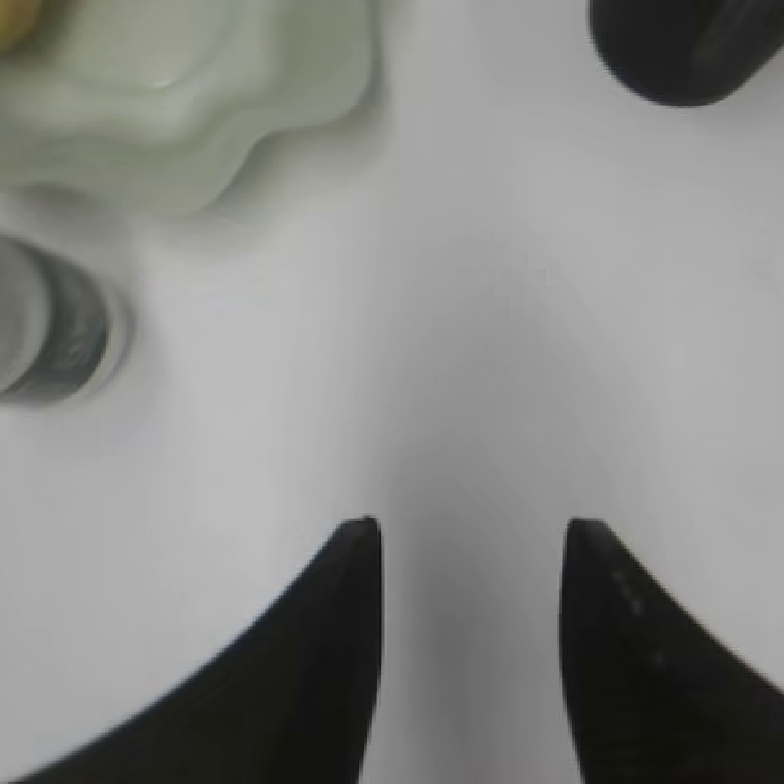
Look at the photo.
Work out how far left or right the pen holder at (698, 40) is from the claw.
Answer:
right by 8.5 centimeters
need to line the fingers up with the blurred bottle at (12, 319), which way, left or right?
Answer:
left
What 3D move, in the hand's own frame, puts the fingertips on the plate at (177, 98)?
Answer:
left by 10.9 centimeters, then up by 5.6 centimeters, then forward by 22.4 centimeters
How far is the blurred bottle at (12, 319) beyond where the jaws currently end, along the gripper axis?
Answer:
10.2 centimeters
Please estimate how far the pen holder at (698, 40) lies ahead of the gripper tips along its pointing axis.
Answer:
21.3 centimeters
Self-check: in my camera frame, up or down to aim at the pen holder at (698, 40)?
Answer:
up
